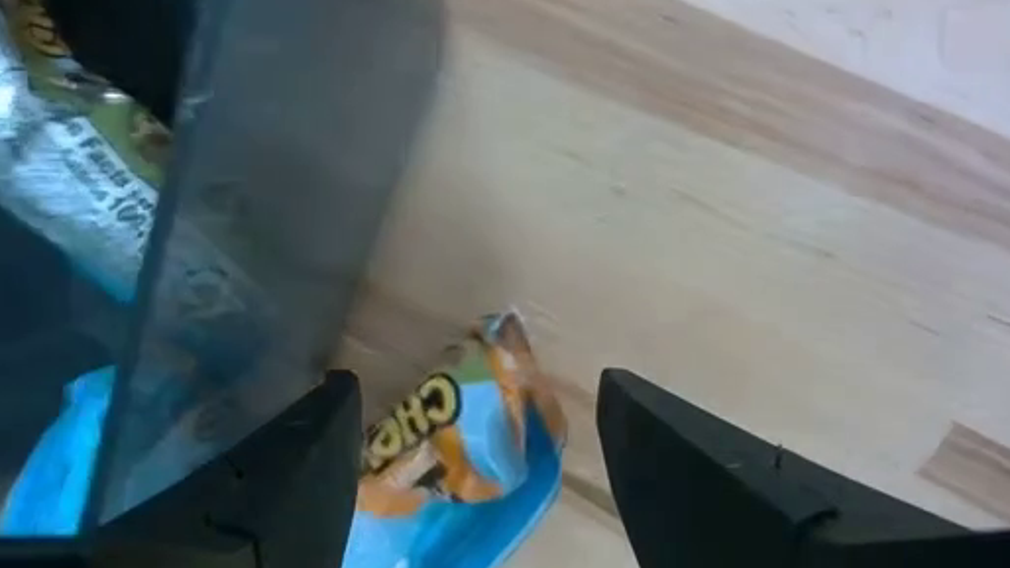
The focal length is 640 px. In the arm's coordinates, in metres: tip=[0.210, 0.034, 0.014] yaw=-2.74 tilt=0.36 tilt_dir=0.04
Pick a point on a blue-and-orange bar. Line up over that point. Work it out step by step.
Blue-and-orange bar: pixel (447, 460)
Going straight down, the gripper lands at: (500, 395)
Error right in the picture: about -0.008 m
Error up in the picture: about -0.012 m
Picture right, in the arm's axes = (cos(yaw), sin(yaw)) = (cos(-2.74), sin(-2.74)) = (-0.920, -0.391)
Picture up, in the arm's axes = (-sin(yaw), cos(yaw)) = (0.391, -0.920)
Move = error right * picture right + error up * picture up = -0.008 * (-0.920, -0.391) + (-0.012) * (0.391, -0.920) = (0.003, 0.014) m
Goal = tip + move = (0.210, 0.034) + (0.003, 0.014) = (0.213, 0.048) m
Length of the move = sqrt(0.003^2 + 0.014^2) = 0.014 m
Lined up before the move (within 0.02 m)? 0.014 < 0.02, so yes
